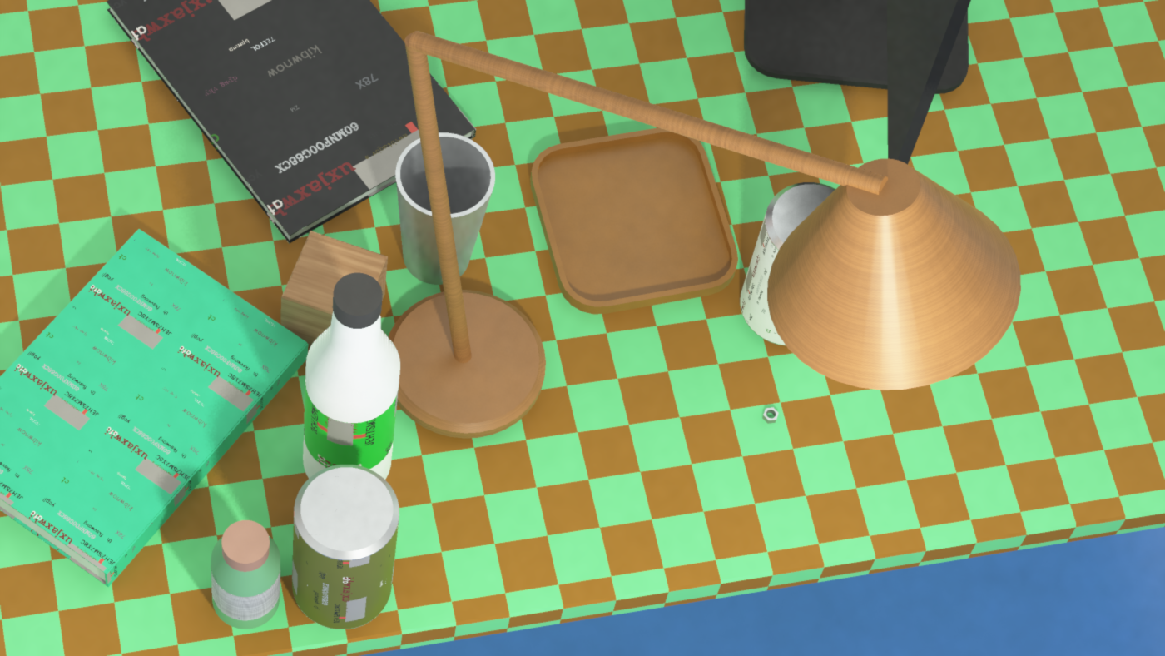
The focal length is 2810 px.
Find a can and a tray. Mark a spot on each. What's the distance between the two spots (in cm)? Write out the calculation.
Can: at (344, 546), depth ≈ 175.0 cm
Tray: at (632, 221), depth ≈ 202.3 cm
Offset across the image ≈ 28.2 cm
Depth offset = 202.3 - 175.0 = 27.3 cm
Total distance = sqrt(offset across the image^2 + depth offset^2) = sqrt(28.2^2 + 27.3^2) = 39.2 cm
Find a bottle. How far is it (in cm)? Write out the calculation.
Pixel: (351, 384)
Edge pixels: (305, 374), (398, 378)
Size in the image = sqrt((398 - 305)^2 + (378 - 374)^2) = 93 px
Real size ≈ 5.9 cm
Distance from the camera = focal length * real size / size in the image = 2810 * 5.9 / 93 = 178.3 cm
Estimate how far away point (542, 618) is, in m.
1.886
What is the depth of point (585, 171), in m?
2.039
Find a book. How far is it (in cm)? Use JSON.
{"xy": [290, 96], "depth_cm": 203.4}
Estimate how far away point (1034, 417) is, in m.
1.983
